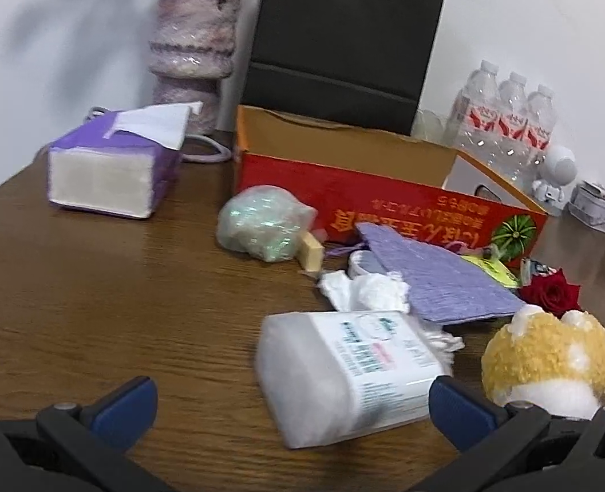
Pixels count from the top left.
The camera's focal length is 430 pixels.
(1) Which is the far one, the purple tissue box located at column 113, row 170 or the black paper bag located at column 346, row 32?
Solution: The black paper bag
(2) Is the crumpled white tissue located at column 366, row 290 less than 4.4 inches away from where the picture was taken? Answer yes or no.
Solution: No
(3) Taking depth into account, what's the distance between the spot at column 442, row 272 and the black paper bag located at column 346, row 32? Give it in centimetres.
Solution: Approx. 40.8 centimetres
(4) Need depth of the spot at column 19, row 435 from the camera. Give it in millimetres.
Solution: Approx. 73 millimetres
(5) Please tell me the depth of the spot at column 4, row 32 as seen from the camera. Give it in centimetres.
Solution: Approx. 59.9 centimetres
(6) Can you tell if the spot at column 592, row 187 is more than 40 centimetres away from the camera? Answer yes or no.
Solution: Yes
